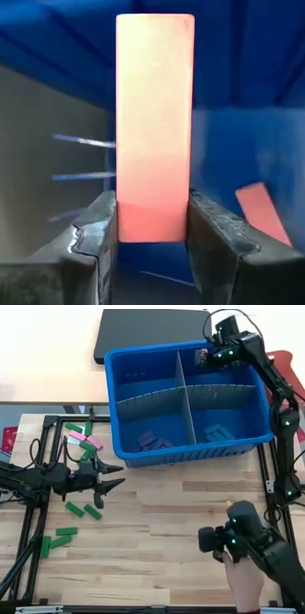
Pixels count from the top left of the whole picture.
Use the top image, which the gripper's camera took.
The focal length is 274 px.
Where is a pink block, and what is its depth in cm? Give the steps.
Position in the image: (155, 110)
Edges: (115, 128), (191, 128)
Span in pixels = 191 − 115 = 76 px
Physical span ≈ 2.4 cm
Depth = focal length × physical span / span in pixels = 274 × 2.4 / 76 = 8.7 cm
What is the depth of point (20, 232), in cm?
18.4
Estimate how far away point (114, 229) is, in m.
0.082
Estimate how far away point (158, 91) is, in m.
0.085
